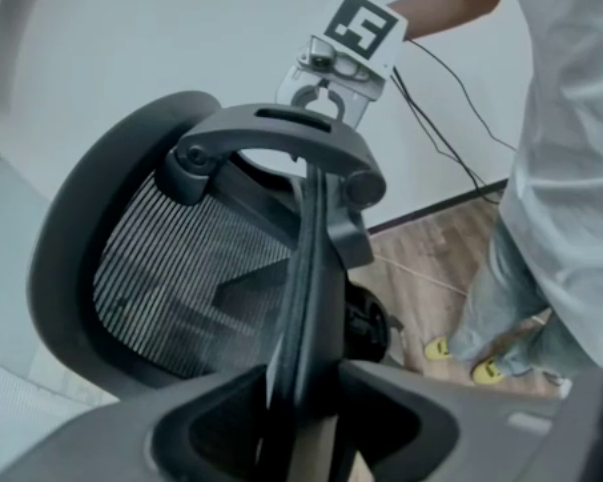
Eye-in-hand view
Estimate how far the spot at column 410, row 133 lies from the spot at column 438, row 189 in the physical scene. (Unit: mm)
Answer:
~439 mm
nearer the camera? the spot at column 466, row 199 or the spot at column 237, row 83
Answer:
the spot at column 237, row 83
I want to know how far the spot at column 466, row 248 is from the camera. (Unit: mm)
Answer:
~998 mm
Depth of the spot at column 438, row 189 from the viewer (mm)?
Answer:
~1181 mm
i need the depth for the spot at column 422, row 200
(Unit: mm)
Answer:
~1230 mm
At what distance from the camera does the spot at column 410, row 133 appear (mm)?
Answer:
~973 mm
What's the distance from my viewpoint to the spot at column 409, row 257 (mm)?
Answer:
~1151 mm
